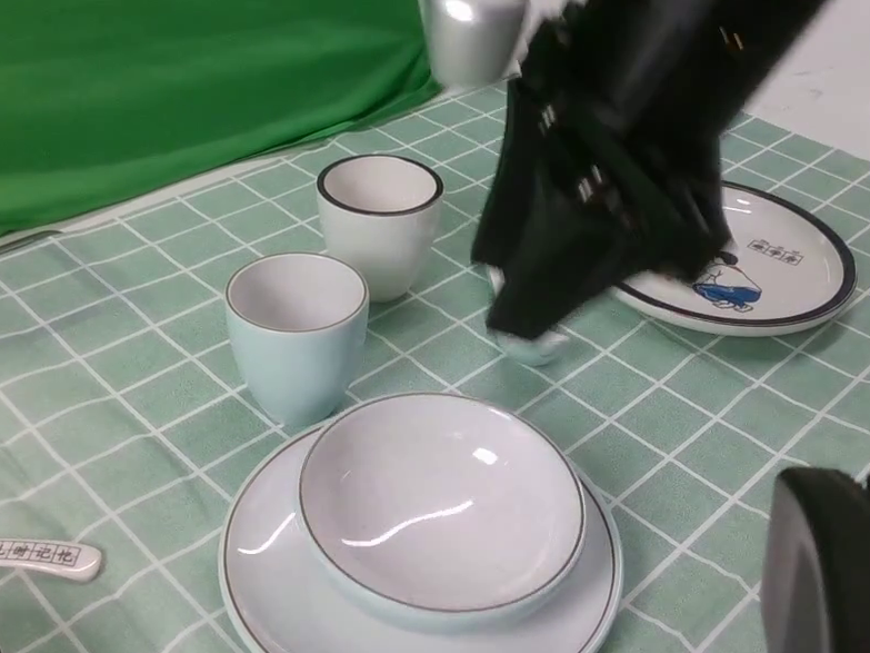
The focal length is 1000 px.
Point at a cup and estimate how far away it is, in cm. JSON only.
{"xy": [295, 297], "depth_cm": 54.3}
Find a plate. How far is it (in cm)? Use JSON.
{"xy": [309, 633], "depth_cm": 42.2}
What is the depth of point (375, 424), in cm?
51.6
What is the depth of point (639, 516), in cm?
50.6
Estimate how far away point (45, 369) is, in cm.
56.0
